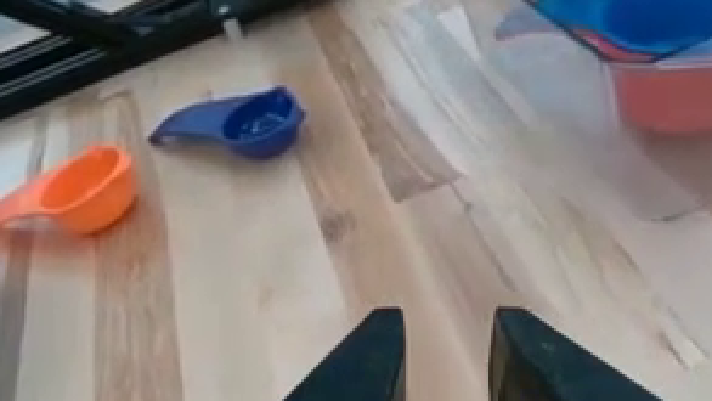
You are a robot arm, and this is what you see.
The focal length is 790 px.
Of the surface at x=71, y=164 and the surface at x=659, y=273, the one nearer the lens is the surface at x=659, y=273.
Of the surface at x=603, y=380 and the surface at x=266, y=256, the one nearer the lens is the surface at x=603, y=380.
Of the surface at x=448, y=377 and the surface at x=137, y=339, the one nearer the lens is the surface at x=448, y=377.
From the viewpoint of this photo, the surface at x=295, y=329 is 39 cm away.
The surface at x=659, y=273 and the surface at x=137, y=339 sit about 26 cm from each other.
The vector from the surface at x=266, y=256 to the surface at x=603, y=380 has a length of 37 cm.
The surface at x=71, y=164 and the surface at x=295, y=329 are 22 cm apart.
